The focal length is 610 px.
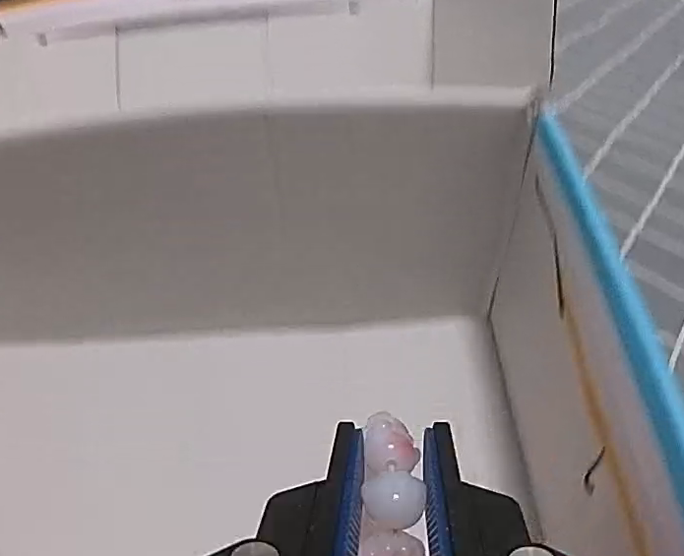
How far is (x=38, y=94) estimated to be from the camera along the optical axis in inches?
15.71

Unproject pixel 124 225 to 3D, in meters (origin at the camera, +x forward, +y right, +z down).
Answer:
(0.225, -0.085, -0.020)

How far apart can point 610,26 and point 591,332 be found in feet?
1.80

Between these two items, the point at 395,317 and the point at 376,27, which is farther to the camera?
the point at 376,27

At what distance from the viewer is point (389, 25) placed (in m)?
0.40

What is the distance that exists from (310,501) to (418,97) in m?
0.14

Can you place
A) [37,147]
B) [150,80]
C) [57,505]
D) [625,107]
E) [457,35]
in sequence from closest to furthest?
[37,147]
[57,505]
[457,35]
[150,80]
[625,107]

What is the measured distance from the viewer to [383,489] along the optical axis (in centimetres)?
10.9

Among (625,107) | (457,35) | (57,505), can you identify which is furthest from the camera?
(625,107)

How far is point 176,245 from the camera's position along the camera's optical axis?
23.5 cm

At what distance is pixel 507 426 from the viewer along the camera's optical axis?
0.24 meters

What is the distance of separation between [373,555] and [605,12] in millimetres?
674

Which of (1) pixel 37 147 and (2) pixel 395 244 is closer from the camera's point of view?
(1) pixel 37 147

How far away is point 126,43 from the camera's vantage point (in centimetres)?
39.7

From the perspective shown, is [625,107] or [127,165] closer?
[127,165]

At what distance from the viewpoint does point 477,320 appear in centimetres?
28.0

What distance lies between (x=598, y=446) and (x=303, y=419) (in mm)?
130

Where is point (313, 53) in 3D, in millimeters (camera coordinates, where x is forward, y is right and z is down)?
(406, -22, -157)

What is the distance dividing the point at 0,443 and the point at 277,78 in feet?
0.96

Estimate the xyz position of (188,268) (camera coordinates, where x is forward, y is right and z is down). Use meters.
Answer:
(0.245, -0.063, -0.004)

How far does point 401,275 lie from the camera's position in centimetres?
25.6

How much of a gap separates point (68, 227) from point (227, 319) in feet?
0.27

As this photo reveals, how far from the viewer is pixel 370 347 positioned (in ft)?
0.90
